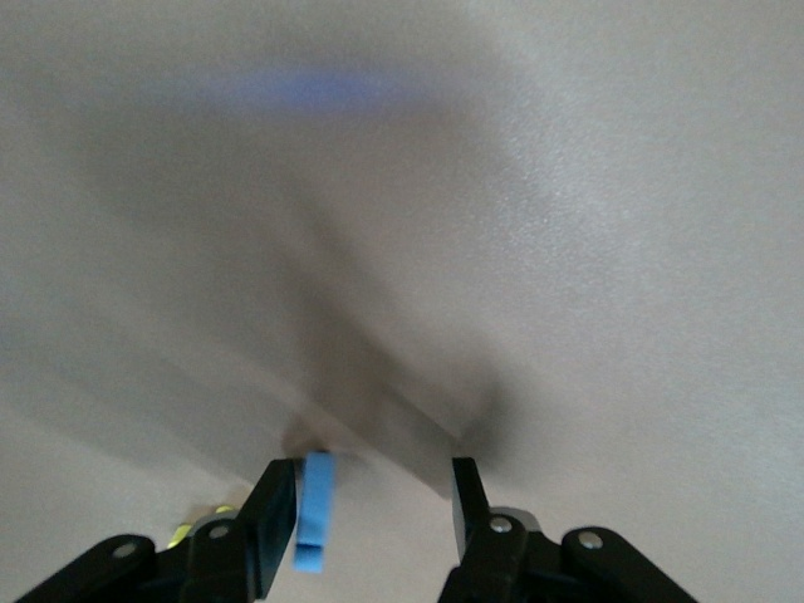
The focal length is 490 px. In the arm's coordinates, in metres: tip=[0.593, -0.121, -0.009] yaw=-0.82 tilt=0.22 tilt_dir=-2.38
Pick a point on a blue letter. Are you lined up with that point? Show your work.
Blue letter: at (314, 509)
Where the gripper would land: (373, 480)
Gap right in the picture ≈ -0.016 m
Gap up in the picture ≈ 0.005 m (measured parallel to the ground, though from here the point appears below the landing spot)
Picture right, in the arm's axes = (cos(yaw), sin(yaw)) = (cos(-0.82), sin(-0.82)) = (0.682, -0.731)
Picture up, in the arm's axes = (-sin(yaw), cos(yaw)) = (0.731, 0.682)
Move = gap right * picture right + gap up * picture up = -0.016 * (0.682, -0.731) + 0.005 * (0.731, 0.682) = (-0.007, 0.015) m
Goal = tip + move = (0.593, -0.121) + (-0.007, 0.015) = (0.586, -0.106) m
Length of the move = sqrt((-0.007)^2 + 0.015^2) = 0.017 m
Lined up (within 0.02 m)? 0.017 < 0.02, so yes
